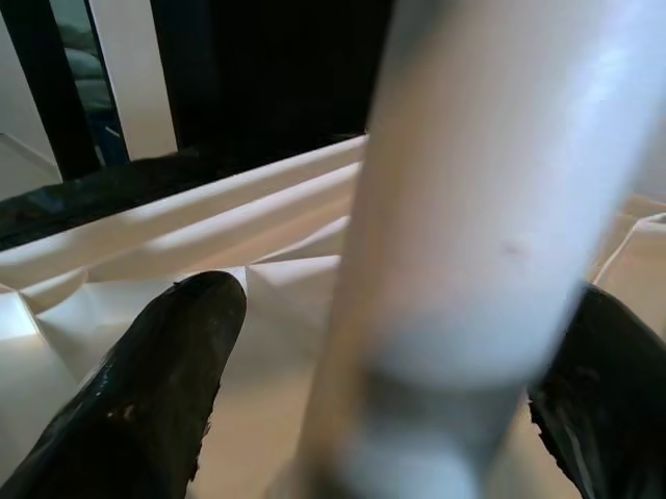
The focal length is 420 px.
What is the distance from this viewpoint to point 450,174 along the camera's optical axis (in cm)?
6.2

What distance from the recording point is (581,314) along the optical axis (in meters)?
0.072

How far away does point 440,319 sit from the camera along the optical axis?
62mm

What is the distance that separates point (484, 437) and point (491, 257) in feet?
0.107

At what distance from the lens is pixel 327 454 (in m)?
0.074

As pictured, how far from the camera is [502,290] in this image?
0.060 metres

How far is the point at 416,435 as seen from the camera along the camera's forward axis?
66 mm

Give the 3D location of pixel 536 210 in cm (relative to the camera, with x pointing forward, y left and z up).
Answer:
(6.0, -2.9, 0.5)

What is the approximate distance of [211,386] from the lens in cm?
7.8

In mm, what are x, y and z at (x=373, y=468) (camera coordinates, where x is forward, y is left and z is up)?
(69, -7, -38)

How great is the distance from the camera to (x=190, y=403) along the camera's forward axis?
70mm

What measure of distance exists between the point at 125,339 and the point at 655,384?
0.082 m

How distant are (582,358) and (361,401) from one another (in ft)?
0.122

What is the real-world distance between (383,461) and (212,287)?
0.046 meters

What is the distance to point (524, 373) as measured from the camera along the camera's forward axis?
6.8cm

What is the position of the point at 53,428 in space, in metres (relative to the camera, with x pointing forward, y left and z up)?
(0.057, 0.039, -0.026)
